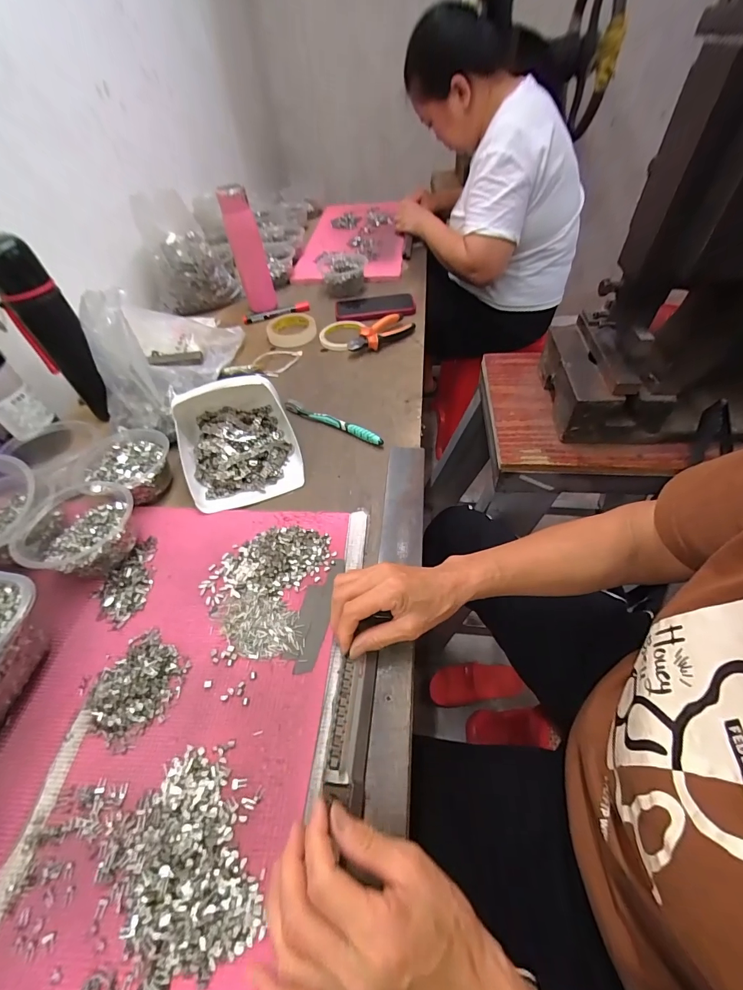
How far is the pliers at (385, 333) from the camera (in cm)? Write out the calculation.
Edges: (348, 349), (415, 323)
Real span across the view: about 13.7 cm
Span in the image = sqrt((415 - 348)^2 + (349 - 323)^2) = 72 px
Focal length: about 390 px
Depth = focal length * real span / span in the image = 390 * 13.7 / 72 = 74.2 cm
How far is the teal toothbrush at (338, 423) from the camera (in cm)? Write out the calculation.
Edges: (284, 403), (384, 443)
Real span across the view: about 16.4 cm
Span in the image = sqrt((384 - 284)^2 + (443 - 403)^2) = 108 px
Depth = focal length * real span / span in the image = 390 * 16.4 / 108 = 59.2 cm
